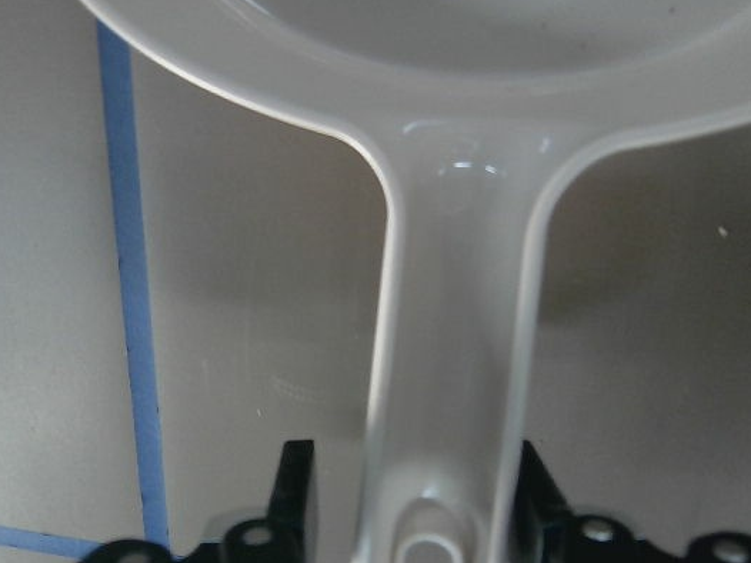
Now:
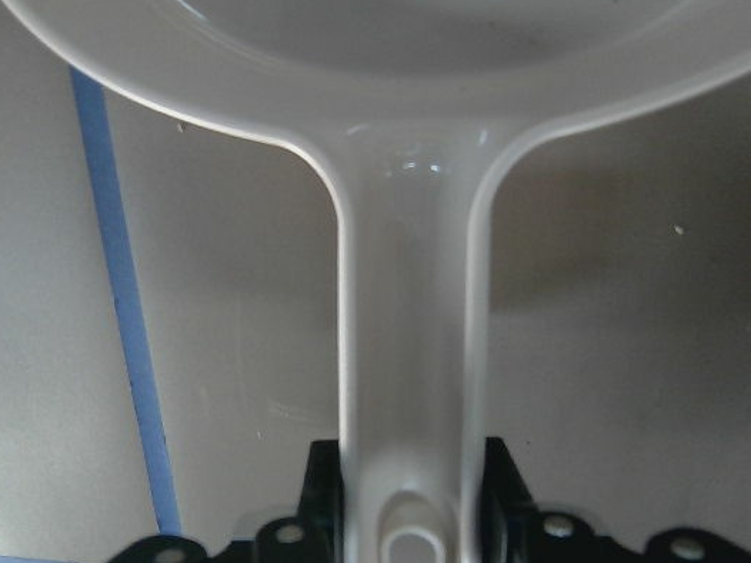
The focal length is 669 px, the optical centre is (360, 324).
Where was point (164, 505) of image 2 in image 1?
[151, 479]
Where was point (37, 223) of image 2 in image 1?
[43, 169]
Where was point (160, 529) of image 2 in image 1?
[143, 505]
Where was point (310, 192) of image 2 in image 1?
[340, 160]
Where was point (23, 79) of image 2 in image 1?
[42, 11]
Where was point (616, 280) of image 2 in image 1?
[650, 280]
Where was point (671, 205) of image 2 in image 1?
[716, 206]
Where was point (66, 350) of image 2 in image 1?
[61, 308]
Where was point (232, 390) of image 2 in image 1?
[235, 364]
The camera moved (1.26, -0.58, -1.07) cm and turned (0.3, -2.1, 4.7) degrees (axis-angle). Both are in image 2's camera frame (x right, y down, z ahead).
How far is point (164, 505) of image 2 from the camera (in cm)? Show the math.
Match in image 1: (151, 479)
Lens distortion: small
With the camera's turn undone = (151, 479) rotated by (-0.3, 2.1, -4.7) degrees = (191, 497)
Parallax in x = 191 - 164 = 27 px
Pixels from centre = 191 - 360 = -169 px
Depth = (focal length · move right - pixels from centre · move ahead) / parallax = (669 · 1.26 - (-169) · (-1.07)) / 27 = (842.94 - 180.83) / 27 = 662.11 / 27 = 24.5 cm
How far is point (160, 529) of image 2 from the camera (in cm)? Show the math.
Match in image 1: (143, 505)
Lens distortion: small
With the camera's turn undone = (143, 505) rotated by (-0.3, 2.1, -4.7) degrees = (185, 523)
Parallax in x = 185 - 160 = 25 px
Pixels from centre = 185 - 360 = -175 px
Depth = (focal length · move right - pixels from centre · move ahead) / parallax = (669 · 1.26 - (-175) · (-1.07)) / 25 = (842.94 - 187.25) / 25 = 655.69 / 25 = 26.2 cm
